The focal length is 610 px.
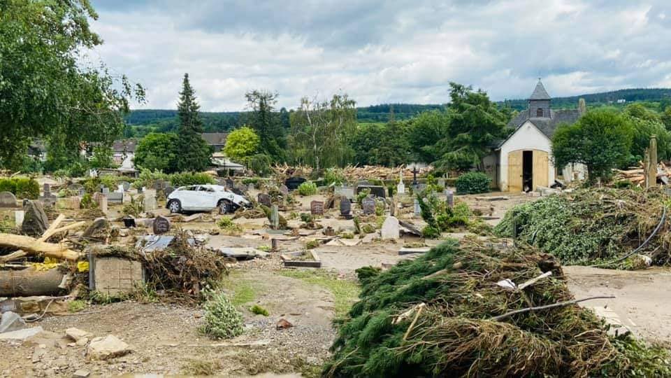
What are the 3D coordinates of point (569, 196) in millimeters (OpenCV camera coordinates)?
(6819, 214, 17812)

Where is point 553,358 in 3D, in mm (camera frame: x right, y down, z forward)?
(2108, 1641, 5914)

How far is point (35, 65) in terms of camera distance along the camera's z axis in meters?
9.59

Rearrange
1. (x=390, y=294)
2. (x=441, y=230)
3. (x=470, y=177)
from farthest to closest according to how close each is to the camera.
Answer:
(x=470, y=177) → (x=441, y=230) → (x=390, y=294)

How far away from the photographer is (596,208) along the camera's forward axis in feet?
52.6

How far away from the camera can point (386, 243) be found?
18047 millimetres

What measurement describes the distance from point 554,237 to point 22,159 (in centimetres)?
1367

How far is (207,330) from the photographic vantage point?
8773 mm

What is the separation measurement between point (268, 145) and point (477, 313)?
63161 mm

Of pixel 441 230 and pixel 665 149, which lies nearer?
pixel 441 230

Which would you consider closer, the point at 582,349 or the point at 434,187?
the point at 582,349

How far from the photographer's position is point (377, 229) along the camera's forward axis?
2058 cm

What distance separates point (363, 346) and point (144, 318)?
4442 millimetres

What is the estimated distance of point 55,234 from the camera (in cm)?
1478

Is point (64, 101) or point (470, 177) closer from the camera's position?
point (64, 101)

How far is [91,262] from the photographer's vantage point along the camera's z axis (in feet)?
33.9

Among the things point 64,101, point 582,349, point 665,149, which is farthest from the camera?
point 665,149

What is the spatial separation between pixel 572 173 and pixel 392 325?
39.3 metres

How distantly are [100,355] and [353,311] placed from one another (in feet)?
10.6

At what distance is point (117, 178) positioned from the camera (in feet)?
158

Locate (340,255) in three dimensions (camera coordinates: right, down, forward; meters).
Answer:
(0.12, 1.75, 16.22)

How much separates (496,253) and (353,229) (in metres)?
13.6

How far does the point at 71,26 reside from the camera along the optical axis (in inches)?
780
